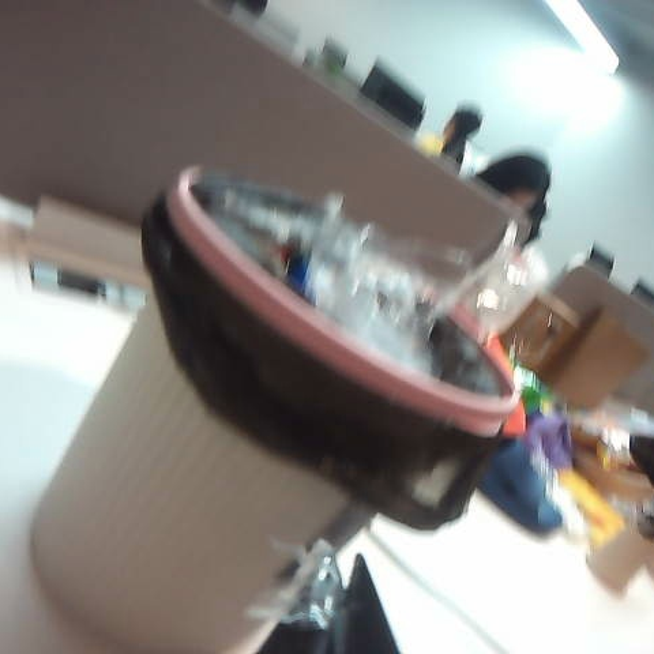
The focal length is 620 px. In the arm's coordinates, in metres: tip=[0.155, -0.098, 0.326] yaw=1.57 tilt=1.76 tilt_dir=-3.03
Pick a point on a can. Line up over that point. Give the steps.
Can: at (160, 465)
Where the gripper would land: below the image
Error right in the image ≈ -0.050 m
Error up in the image ≈ 0.223 m
Image right, in the arm's axes = (cos(yaw), sin(yaw)) = (cos(1.57), sin(1.57)) = (0.001, 1.000)
Image up, in the arm's axes = (-sin(yaw), cos(yaw)) = (-1.000, 0.001)
Move = error right · image right + error up · image up = -0.050 · (0.001, 1.000) + 0.223 · (-1.000, 0.001) = (-0.223, -0.050) m
Goal = tip + move = (0.155, -0.098) + (-0.223, -0.050) = (-0.068, -0.148) m
Distance to move = √((-0.223)² + (-0.050)²) = 0.229 m
Lined up already (within 0.02 m)? 0.229 ≥ 0.02, so no
